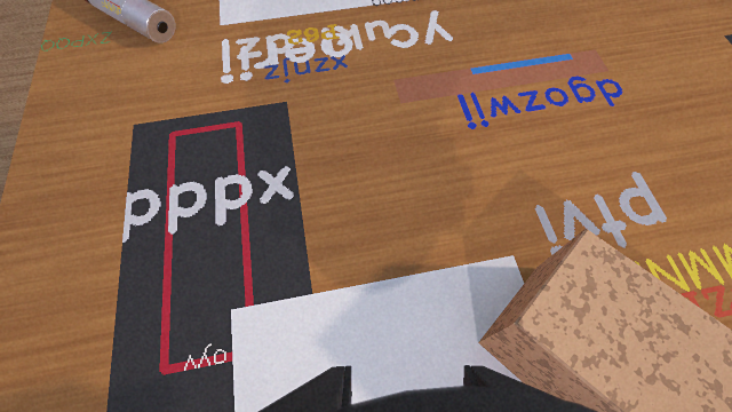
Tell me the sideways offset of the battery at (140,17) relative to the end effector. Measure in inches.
6.0 in left.
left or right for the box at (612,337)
Right.
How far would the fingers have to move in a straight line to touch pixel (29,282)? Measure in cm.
19.2 cm.
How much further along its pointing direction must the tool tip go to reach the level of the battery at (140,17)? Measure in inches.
6.4 in.
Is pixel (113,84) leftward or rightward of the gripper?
Left.
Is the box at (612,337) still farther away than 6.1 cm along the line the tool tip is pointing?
No.
